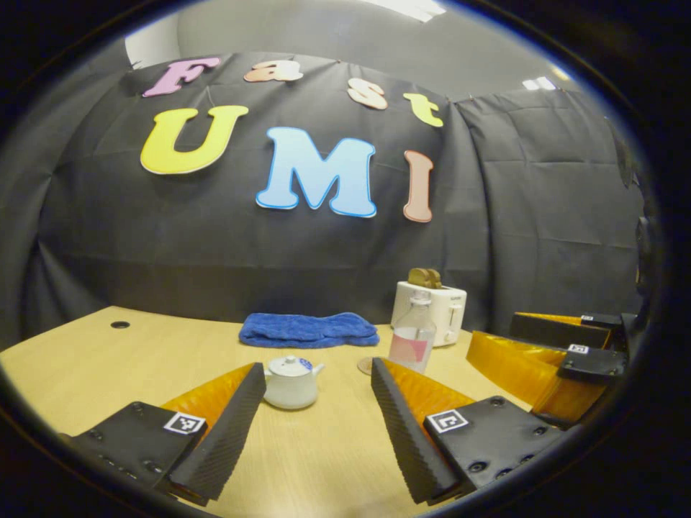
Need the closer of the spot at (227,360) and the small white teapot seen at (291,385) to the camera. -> small white teapot seen at (291,385)
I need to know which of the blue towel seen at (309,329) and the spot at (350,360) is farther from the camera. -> blue towel seen at (309,329)
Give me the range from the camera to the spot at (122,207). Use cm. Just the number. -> 45.0
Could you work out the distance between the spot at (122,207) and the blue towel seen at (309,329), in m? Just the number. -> 0.736
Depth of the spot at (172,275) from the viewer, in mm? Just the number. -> 540
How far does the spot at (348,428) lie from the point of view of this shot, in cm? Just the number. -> 23.3
